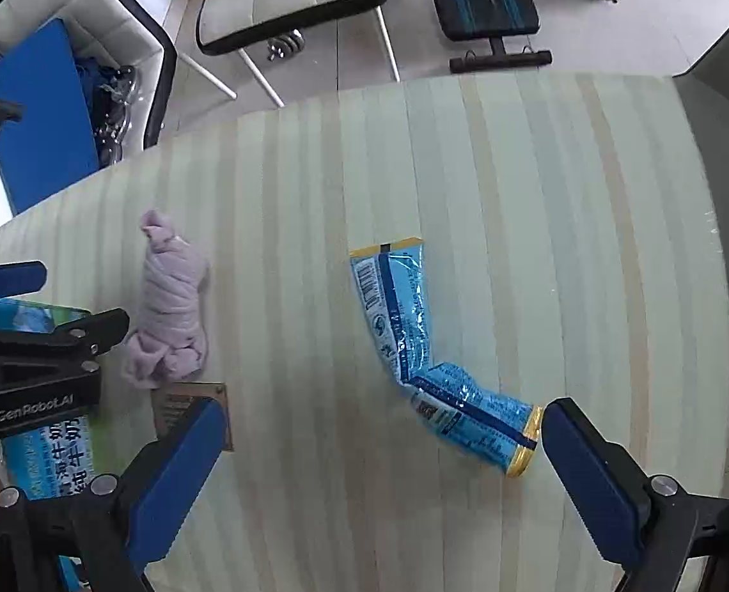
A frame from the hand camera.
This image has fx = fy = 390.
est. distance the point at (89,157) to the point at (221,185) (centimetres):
65.9
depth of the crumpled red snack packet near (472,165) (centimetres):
Not in the image.
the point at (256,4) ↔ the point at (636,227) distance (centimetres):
81.1
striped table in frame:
Yes.
